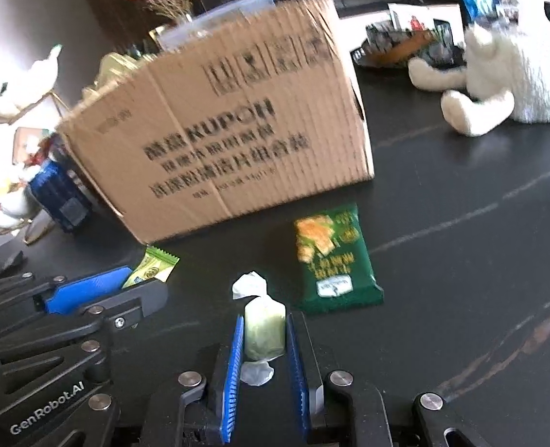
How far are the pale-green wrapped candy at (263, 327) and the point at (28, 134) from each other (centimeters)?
Approx. 255 centimeters.
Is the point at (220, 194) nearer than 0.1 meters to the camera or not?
No.
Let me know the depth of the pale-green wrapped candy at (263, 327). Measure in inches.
Approx. 5 inches.
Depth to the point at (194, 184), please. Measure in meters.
Approx. 0.24 meters.
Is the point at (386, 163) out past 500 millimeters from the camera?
No.
